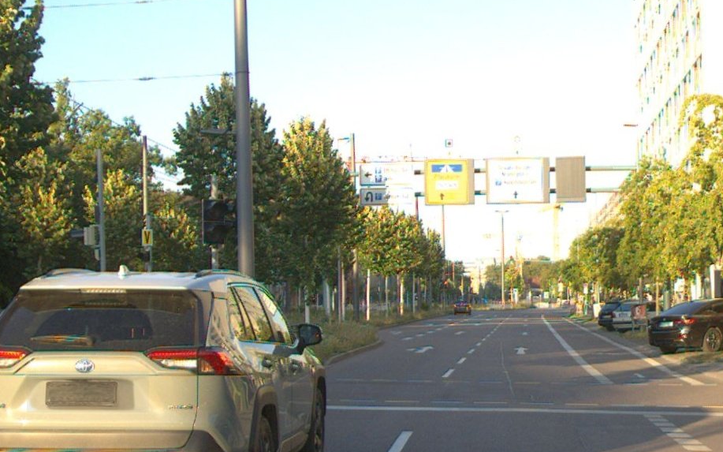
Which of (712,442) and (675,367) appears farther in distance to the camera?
(675,367)

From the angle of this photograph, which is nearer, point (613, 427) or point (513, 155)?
point (613, 427)

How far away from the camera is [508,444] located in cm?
1335

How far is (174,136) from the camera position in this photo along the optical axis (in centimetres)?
3325

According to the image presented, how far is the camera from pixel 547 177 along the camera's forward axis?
55385mm

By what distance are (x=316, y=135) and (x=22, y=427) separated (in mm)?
36898

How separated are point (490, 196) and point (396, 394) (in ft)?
116

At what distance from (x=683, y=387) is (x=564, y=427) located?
823 centimetres

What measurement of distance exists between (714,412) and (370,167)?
3928 cm

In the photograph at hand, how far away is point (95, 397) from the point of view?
7.35 meters

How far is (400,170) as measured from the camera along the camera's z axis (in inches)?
2214

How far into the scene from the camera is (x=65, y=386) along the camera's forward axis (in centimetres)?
747

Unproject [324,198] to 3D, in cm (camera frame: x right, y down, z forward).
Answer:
(-122, -88, 4334)

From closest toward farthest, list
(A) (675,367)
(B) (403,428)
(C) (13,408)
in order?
(C) (13,408) < (B) (403,428) < (A) (675,367)

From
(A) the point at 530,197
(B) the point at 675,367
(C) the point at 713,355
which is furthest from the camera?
(A) the point at 530,197

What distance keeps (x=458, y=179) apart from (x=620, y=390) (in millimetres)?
34350

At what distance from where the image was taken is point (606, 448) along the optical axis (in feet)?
42.1

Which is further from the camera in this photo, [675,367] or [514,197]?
[514,197]

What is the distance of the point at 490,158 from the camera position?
183 ft

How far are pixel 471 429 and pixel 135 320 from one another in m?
8.19

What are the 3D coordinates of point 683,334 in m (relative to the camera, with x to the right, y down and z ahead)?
(8.97, 2.87, 34.72)

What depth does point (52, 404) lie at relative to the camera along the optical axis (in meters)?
7.56

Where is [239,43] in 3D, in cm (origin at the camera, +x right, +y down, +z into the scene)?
(-245, -349, 2619)
